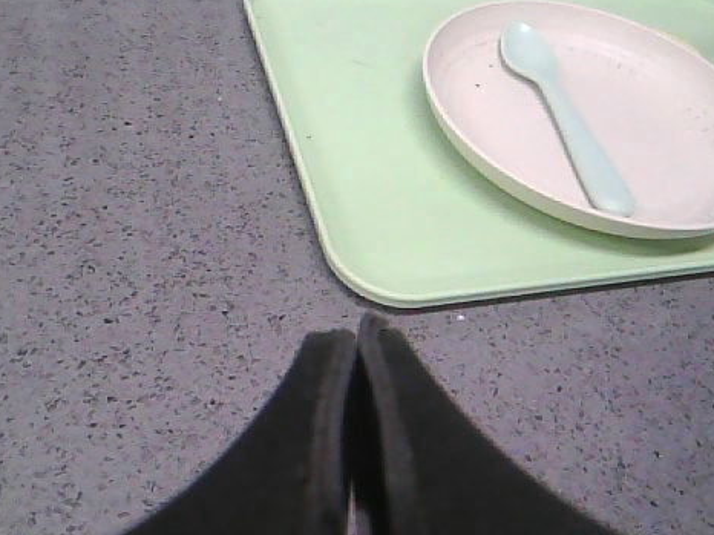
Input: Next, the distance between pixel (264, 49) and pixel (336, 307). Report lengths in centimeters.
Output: It's about 16.6 centimetres.
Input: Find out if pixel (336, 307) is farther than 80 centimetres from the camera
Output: no
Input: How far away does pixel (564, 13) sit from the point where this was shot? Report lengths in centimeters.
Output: About 47.0 centimetres.
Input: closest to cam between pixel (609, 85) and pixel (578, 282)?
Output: Pixel (578, 282) is closer.
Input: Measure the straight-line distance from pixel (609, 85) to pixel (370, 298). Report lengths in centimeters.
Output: My estimate is 24.1 centimetres.
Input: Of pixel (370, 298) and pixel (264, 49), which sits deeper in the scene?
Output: Pixel (264, 49) lies farther out.
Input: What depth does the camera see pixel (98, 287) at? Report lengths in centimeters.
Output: Close to 30.3 centimetres.
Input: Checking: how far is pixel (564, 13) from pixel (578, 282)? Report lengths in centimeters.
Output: Around 21.5 centimetres, point to point.
